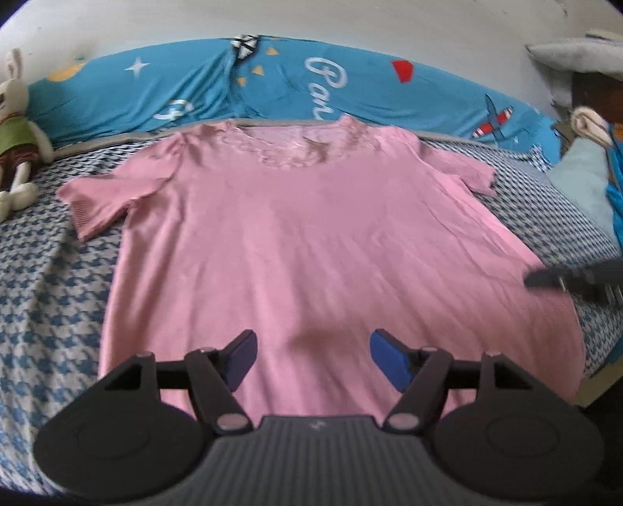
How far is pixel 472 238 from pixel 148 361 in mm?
335

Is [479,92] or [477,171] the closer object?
[477,171]

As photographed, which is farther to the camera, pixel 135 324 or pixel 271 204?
pixel 271 204

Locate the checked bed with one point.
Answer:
(47, 280)

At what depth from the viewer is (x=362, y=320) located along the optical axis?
0.691 feet

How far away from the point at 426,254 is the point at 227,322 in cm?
19.5

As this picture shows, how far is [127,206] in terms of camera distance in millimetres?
255

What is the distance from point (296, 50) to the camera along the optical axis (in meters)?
0.444

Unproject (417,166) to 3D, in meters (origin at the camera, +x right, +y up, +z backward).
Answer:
(0.158, 0.154, -0.426)

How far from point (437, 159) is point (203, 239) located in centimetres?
40.6

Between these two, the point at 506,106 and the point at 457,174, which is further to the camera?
the point at 506,106

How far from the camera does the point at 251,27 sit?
0.441m

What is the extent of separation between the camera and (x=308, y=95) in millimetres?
490

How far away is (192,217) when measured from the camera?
0.893 ft

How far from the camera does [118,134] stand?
0.401 meters

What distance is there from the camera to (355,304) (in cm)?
22.1

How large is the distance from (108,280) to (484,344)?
12.47 inches

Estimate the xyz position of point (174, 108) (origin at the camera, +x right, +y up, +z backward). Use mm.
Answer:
(-253, 277, -424)
